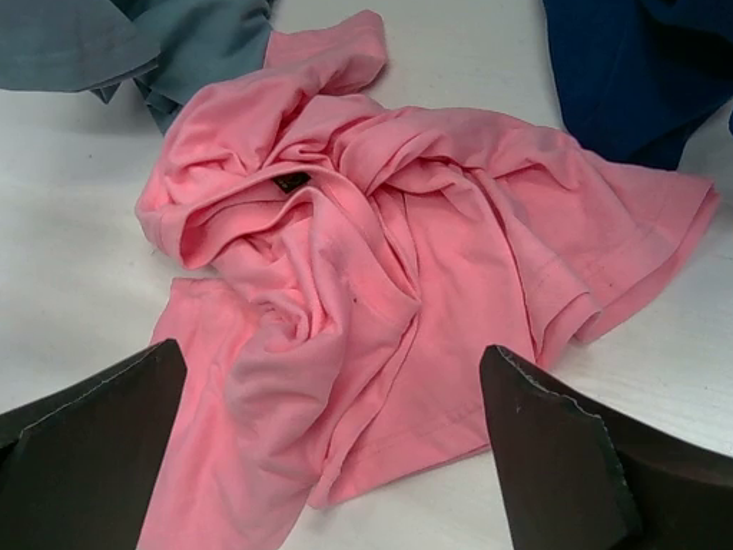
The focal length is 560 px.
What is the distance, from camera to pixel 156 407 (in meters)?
0.129

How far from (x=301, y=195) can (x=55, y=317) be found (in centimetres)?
22.0

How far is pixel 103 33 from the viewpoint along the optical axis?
33.9cm

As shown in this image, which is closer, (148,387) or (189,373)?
(148,387)

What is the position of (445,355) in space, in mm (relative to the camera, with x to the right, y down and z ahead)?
(43, 44, 304)

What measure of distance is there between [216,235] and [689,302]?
10.41 inches

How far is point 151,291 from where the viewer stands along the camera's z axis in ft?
1.269

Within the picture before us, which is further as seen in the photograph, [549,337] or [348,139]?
[348,139]

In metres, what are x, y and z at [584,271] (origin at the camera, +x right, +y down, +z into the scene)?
(0.115, -0.002, 0.297)

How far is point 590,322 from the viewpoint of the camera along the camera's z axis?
0.920ft

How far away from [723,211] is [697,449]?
0.264 meters

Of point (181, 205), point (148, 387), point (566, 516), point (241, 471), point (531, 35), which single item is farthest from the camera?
point (531, 35)

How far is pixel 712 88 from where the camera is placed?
285 mm

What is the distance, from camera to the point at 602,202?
0.995 ft

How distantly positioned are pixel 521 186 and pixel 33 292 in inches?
14.25

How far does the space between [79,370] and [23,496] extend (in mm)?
338

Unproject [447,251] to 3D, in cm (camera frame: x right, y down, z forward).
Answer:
(4.6, -1.3, 32.2)

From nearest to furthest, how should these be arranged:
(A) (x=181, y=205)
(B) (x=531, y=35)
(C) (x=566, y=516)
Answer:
(C) (x=566, y=516)
(A) (x=181, y=205)
(B) (x=531, y=35)

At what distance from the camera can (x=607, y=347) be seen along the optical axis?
0.289 metres

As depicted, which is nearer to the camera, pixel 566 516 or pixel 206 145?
pixel 566 516

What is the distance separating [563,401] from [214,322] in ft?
0.939

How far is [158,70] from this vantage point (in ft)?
1.422

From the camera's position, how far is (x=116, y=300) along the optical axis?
15.46 inches
